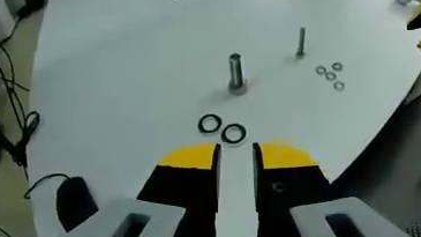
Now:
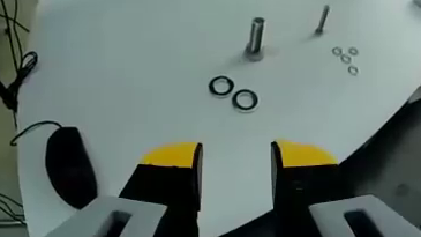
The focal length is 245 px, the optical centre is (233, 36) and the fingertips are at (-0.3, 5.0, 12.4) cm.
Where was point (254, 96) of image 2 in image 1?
[242, 129]
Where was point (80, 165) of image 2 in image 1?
[88, 211]
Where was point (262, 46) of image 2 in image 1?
[244, 80]
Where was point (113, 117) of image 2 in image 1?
[114, 164]
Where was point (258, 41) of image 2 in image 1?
[239, 75]
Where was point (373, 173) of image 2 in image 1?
[385, 175]
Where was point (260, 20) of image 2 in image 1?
[236, 56]
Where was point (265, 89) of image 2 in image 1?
[253, 120]
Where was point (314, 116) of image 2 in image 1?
[303, 138]
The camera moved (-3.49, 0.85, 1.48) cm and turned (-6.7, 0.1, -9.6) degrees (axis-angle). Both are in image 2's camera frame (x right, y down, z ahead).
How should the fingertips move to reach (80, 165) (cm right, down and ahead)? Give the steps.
Same point in image 1: (88, 211)
Lens distortion: too large to triangulate
Estimated depth ≈ 21.8 cm
Right of the camera ≈ -18.2 cm
Down from the camera ≈ 15.4 cm
From the fingertips = (right, down, depth) - fingertips = (-18.2, 15.4, 21.8) - (-0.3, 5.0, 12.4) = (-17.9, 10.4, 9.4) cm
Would the fingertips close on that exact spot? no
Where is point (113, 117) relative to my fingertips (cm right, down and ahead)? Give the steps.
Same point in image 1: (114, 164)
Lens distortion: too large to triangulate
Estimated depth ≈ 29.0 cm
Right of the camera ≈ -16.2 cm
Down from the camera ≈ 11.0 cm
From the fingertips = (right, down, depth) - fingertips = (-16.2, 11.0, 29.0) - (-0.3, 5.0, 12.4) = (-15.9, 6.0, 16.6) cm
Would the fingertips close on that exact spot? no
